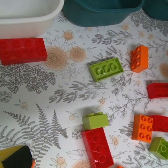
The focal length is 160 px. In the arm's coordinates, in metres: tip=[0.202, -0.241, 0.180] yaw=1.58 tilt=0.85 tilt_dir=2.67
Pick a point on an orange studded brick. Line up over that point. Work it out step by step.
Orange studded brick: pixel (142, 128)
Spot straight below the gripper: (55, 144)
Error right in the picture ≈ 0.149 m
Error up in the picture ≈ 0.026 m
Picture right, in the arm's axes = (cos(yaw), sin(yaw)) = (cos(1.58), sin(1.58)) = (-0.009, 1.000)
Picture up, in the arm's axes = (-sin(yaw), cos(yaw)) = (-1.000, -0.009)
Move = error right * picture right + error up * picture up = 0.149 * (-0.009, 1.000) + 0.026 * (-1.000, -0.009) = (-0.027, 0.149) m
Goal = tip + move = (0.202, -0.241) + (-0.027, 0.149) = (0.175, -0.092) m
Distance to move = sqrt((-0.027)^2 + 0.149^2) = 0.151 m
Already lined up (within 0.02 m)? 0.151 >= 0.02, so no
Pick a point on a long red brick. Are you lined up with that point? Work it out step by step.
Long red brick: pixel (98, 149)
Spot straight below the gripper: (55, 144)
Error right in the picture ≈ 0.061 m
Error up in the picture ≈ -0.009 m
Picture right, in the arm's axes = (cos(yaw), sin(yaw)) = (cos(1.58), sin(1.58)) = (-0.009, 1.000)
Picture up, in the arm's axes = (-sin(yaw), cos(yaw)) = (-1.000, -0.009)
Move = error right * picture right + error up * picture up = 0.061 * (-0.009, 1.000) + (-0.009) * (-1.000, -0.009) = (0.008, 0.061) m
Goal = tip + move = (0.202, -0.241) + (0.008, 0.061) = (0.210, -0.180) m
Distance to move = sqrt(0.008^2 + 0.061^2) = 0.062 m
Lined up (within 0.02 m)? 0.062 >= 0.02, so no
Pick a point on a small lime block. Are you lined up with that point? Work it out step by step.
Small lime block: pixel (95, 120)
Spot straight below the gripper: (55, 144)
Error right in the picture ≈ 0.051 m
Error up in the picture ≈ 0.036 m
Picture right, in the arm's axes = (cos(yaw), sin(yaw)) = (cos(1.58), sin(1.58)) = (-0.009, 1.000)
Picture up, in the arm's axes = (-sin(yaw), cos(yaw)) = (-1.000, -0.009)
Move = error right * picture right + error up * picture up = 0.051 * (-0.009, 1.000) + 0.036 * (-1.000, -0.009) = (-0.036, 0.051) m
Goal = tip + move = (0.202, -0.241) + (-0.036, 0.051) = (0.166, -0.190) m
Distance to move = sqrt((-0.036)^2 + 0.051^2) = 0.062 m
Lined up (within 0.02 m)? 0.062 >= 0.02, so no
